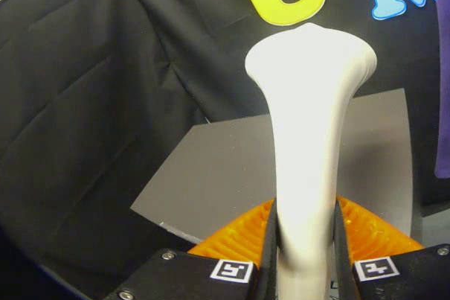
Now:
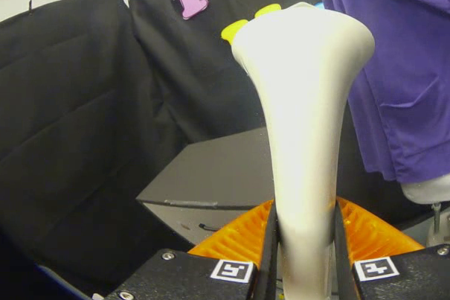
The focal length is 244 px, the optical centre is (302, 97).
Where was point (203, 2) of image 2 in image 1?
out of view
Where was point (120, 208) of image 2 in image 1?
[128, 195]
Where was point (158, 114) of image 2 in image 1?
[165, 81]
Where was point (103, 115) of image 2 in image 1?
[98, 91]
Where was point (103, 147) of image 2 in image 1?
[103, 129]
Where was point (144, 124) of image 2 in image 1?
[149, 95]
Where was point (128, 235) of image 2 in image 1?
[140, 223]
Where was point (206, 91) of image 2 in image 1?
[221, 50]
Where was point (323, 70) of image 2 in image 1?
moved
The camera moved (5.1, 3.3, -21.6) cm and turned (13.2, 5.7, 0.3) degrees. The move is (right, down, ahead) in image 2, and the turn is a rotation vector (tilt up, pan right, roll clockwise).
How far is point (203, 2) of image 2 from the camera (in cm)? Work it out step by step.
Match in image 1: out of view, so can't triangulate
Depth by eye ≈ 98.7 cm
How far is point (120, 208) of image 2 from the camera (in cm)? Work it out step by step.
Match in image 1: (128, 195)
Lens distortion: too large to triangulate
Depth by eye ≈ 73.4 cm
